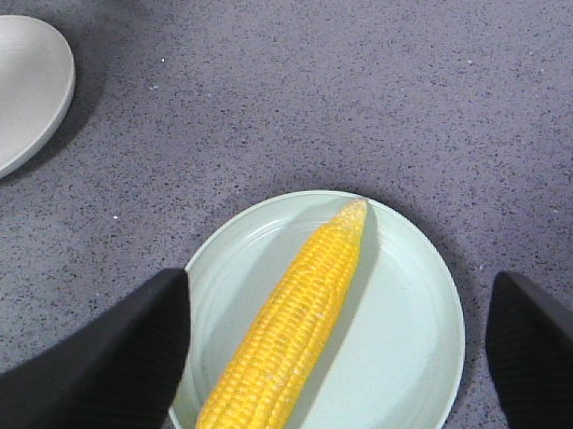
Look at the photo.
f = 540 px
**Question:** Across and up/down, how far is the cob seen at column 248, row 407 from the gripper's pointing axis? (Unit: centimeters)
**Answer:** The gripper should go 5.2 cm to the left and 16.1 cm down.

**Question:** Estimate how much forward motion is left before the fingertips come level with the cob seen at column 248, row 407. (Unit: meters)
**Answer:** Close to 0.136 m.

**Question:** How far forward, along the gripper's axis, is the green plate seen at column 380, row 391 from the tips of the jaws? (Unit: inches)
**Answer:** 6.7 in in the pointing direction.

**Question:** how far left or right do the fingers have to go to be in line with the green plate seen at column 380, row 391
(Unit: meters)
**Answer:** Approximately 0.026 m to the right.

